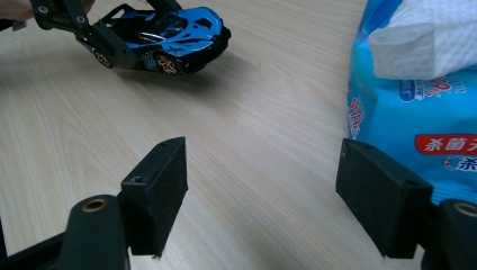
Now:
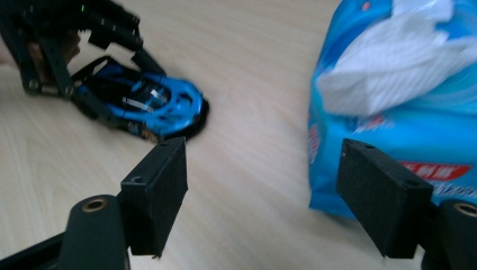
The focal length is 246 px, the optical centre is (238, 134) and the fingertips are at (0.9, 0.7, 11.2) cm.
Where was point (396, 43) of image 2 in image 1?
out of view
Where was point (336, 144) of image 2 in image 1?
[388, 115]
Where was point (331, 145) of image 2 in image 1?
[381, 117]
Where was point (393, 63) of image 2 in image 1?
[467, 14]
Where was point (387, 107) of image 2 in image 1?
[457, 68]
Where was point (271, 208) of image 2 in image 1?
[307, 190]
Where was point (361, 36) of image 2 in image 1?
out of view
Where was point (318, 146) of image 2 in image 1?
[362, 121]
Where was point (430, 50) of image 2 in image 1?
out of view
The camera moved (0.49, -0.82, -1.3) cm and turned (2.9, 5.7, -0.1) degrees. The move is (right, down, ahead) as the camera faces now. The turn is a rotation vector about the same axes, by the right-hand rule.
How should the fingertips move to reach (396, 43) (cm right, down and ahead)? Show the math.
Same point in image 1: out of view, so can't triangulate
Depth by eye ≈ 13.4 cm
Right of the camera ≈ 8.7 cm
Down from the camera ≈ -5.1 cm
Offset = (right, down, depth) - fingertips = (8.7, -5.1, 13.4) - (0.9, 0.7, 11.2) = (7.8, -5.8, 2.2) cm
Would closing now pinch that exact spot? no
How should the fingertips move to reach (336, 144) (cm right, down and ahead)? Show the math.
Same point in image 1: (388, 115)
Lens distortion: small
Corrected for the turn = (388, 115) rotated by (-2.9, -5.7, 0.1) degrees = (356, 128)
Parallax in x = 356 - 336 = 20 px
Pixels from centre = 356 - 238 = 118 px
Depth = (focal length * move right - pixels from centre * move ahead) / parallax = (246 * 0.49 - 118 * (-1.3)) / 20 = (120.54 - (-153.4)) / 20 = 273.94 / 20 = 13.7 cm
Right of the camera = (x - centre x) * depth / focal length = (336 - 238) * 13.7 / 246 = 5.5 cm
Down from the camera = (y - centre y) * depth / focal length = (144 - 134) * 13.7 / 246 = 0.6 cm
Offset = (right, down, depth) - fingertips = (5.5, 0.6, 13.7) - (0.9, 0.7, 11.2) = (4.6, -0.1, 2.5) cm
Would closing now pinch that exact spot? no
